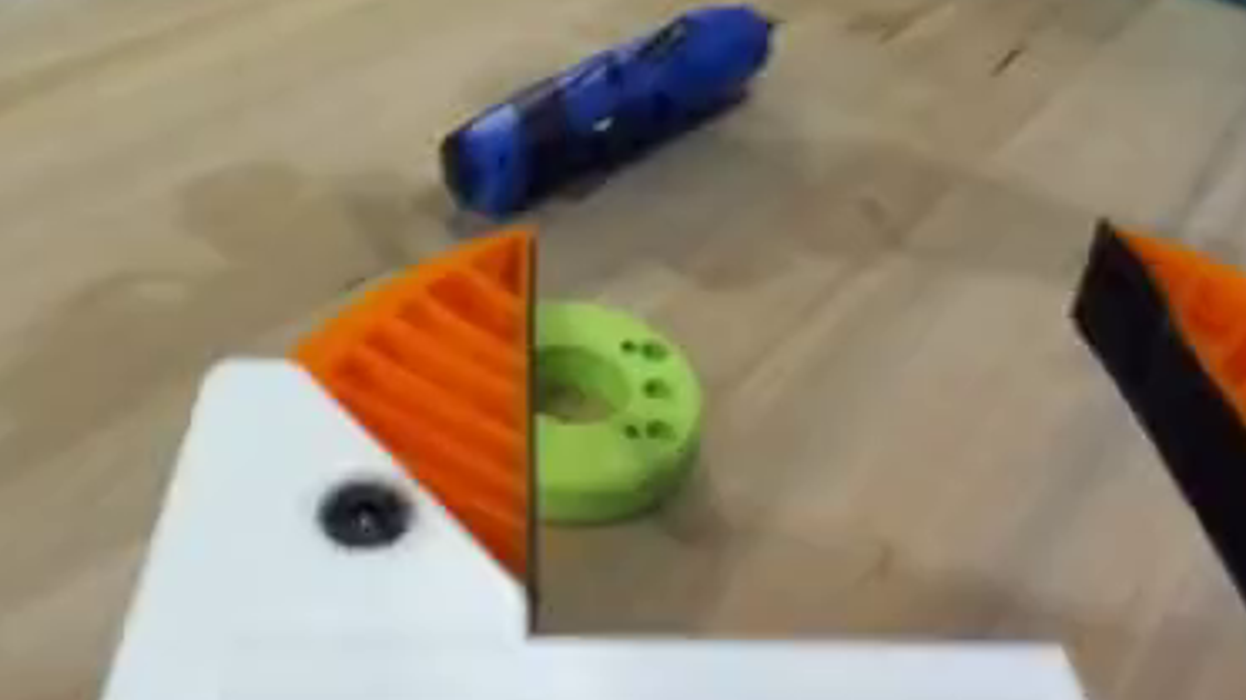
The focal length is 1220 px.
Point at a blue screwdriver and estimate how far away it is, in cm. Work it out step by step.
Pixel: (604, 108)
Edge pixels: (587, 57), (636, 156)
Span in pixels = √((636 - 587)² + (156 - 57)²) = 110 px
True span ≈ 5.0 cm
Depth = focal length · true span / span in pixels = 1220 · 5.0 / 110 = 55.5 cm
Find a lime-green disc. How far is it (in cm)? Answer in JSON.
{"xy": [611, 410], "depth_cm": 41.1}
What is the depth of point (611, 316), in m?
0.428
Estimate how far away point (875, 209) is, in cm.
54.2
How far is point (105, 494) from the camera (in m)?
0.371
